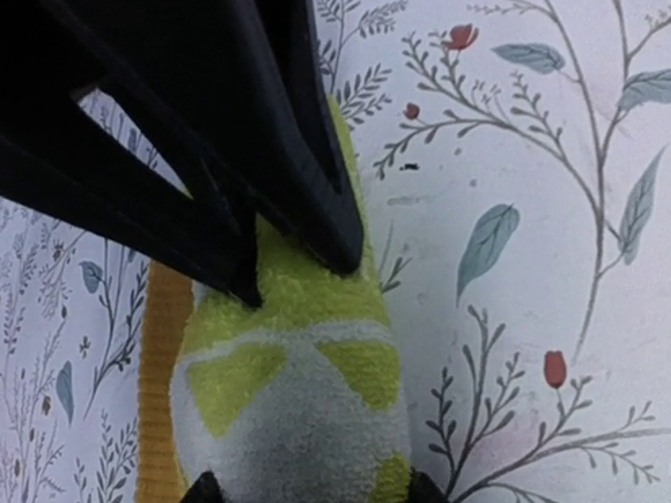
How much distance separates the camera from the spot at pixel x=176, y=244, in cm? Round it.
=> 8 centimetres
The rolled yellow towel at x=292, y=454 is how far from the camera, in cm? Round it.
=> 7 centimetres
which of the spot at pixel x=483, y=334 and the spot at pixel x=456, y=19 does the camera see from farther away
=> the spot at pixel x=456, y=19
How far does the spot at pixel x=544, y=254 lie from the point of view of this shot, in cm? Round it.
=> 10 centimetres
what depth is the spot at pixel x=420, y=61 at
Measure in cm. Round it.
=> 14 centimetres
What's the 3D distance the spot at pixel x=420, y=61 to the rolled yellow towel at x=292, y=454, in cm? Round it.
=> 13 centimetres
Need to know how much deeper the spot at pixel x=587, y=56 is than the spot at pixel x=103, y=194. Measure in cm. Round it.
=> 4 centimetres
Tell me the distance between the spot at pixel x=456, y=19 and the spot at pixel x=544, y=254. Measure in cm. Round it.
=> 9 centimetres
